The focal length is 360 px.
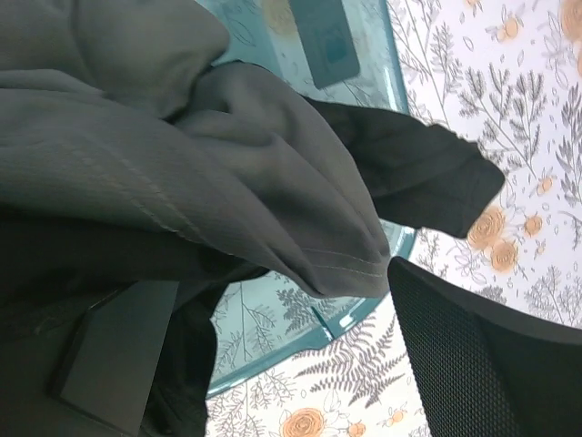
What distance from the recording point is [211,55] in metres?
0.17

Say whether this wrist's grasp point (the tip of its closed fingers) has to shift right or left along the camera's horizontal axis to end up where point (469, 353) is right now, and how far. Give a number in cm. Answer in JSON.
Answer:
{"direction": "right", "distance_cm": 4.5}

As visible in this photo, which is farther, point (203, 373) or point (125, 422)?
point (203, 373)

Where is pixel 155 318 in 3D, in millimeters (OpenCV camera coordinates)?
(-45, 34, 126)

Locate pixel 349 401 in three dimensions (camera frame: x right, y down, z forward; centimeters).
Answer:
(5.9, 16.1, 32.0)

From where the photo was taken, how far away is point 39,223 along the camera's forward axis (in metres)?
0.09

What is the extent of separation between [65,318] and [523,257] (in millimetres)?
371

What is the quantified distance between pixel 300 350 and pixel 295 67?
6.71 inches

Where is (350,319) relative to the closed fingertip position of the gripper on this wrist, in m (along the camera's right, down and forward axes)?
(0.037, 0.035, 0.043)

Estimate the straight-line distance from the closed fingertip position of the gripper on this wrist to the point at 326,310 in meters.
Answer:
0.06

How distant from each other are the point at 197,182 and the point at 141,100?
0.09 metres

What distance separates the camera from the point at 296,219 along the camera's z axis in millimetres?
127

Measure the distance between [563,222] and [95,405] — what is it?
0.40m

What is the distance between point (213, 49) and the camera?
16.6 centimetres

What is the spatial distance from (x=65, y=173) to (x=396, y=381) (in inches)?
13.02

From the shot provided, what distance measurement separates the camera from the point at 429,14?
245 mm

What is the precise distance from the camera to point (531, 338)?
6.6cm

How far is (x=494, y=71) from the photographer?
270mm

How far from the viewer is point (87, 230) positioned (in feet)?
0.30

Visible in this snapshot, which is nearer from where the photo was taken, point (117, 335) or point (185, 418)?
point (117, 335)

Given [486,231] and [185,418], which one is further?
[486,231]

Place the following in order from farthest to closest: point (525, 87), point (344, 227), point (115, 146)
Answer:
point (525, 87), point (344, 227), point (115, 146)

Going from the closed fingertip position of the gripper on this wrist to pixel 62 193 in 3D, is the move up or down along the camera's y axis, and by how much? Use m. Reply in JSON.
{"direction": "up", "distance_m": 0.025}

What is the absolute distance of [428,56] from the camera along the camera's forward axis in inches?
9.95

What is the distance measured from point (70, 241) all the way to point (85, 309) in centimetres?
1.8

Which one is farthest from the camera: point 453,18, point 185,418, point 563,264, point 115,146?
point 563,264

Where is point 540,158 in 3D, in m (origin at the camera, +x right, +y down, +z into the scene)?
(0.222, -0.054, 0.305)
